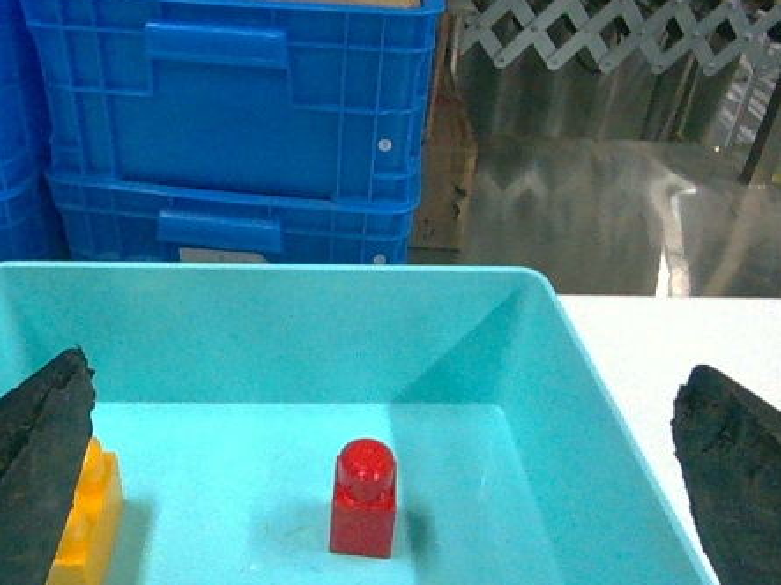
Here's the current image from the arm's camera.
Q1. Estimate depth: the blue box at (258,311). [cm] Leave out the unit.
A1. 40.9

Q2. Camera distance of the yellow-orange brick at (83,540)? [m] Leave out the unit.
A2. 0.309

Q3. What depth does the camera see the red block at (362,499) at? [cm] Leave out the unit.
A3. 33.7

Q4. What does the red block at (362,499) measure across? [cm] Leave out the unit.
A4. 3.0

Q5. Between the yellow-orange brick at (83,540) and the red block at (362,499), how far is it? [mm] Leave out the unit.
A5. 127

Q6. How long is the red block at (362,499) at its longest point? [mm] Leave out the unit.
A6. 59

